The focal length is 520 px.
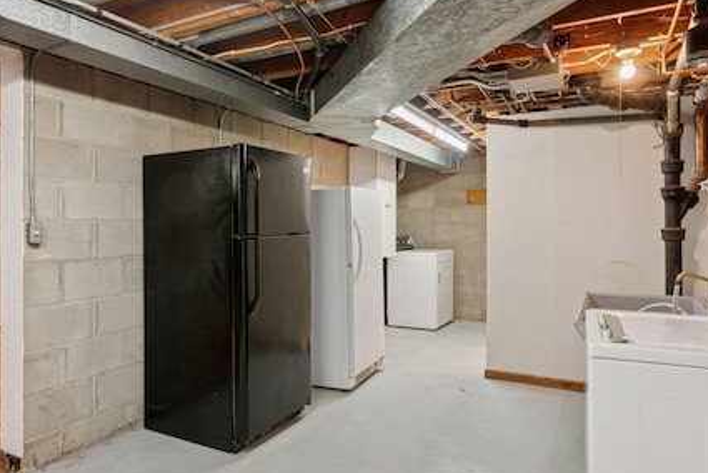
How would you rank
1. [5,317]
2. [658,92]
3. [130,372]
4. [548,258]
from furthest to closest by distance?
[548,258] → [658,92] → [130,372] → [5,317]

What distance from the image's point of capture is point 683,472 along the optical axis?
1.54 metres

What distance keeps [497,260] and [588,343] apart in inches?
123

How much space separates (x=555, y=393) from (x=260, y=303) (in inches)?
103

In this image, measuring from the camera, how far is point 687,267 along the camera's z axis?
4313 millimetres

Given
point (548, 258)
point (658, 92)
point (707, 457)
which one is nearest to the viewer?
point (707, 457)

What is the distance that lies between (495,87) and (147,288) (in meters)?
2.89

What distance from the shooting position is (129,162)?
123 inches

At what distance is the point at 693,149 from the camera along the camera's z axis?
434 centimetres

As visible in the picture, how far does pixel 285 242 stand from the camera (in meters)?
3.32

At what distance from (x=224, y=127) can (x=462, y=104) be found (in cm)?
219

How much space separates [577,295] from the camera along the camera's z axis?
4.53m

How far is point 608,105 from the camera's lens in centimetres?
397

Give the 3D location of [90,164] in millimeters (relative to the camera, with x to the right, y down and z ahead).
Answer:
(-1537, -422, 2859)

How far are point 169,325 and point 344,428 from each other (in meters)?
1.30

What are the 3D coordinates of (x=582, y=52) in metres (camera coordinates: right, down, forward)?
(1.43, -1.17, 3.49)

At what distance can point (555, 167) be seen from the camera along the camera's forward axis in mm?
4580

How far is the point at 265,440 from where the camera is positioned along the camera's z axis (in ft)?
10.3

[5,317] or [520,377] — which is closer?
[5,317]

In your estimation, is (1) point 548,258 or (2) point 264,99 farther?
(1) point 548,258

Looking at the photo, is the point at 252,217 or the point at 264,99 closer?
the point at 252,217

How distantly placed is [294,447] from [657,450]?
2.04 metres

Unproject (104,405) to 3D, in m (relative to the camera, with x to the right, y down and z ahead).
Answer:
(-1.49, 1.01, 2.95)
